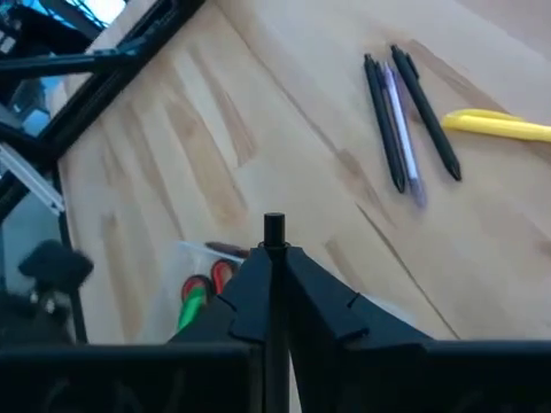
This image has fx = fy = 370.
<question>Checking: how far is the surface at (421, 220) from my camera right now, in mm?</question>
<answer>303 mm</answer>
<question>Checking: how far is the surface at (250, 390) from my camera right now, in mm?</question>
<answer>35 mm</answer>
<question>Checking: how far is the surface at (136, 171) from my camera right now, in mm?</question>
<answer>503 mm</answer>
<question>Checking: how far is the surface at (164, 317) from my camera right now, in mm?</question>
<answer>403 mm</answer>
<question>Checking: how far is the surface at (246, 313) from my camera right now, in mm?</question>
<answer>67 mm</answer>
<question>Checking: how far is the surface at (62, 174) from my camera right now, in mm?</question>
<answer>601 mm</answer>
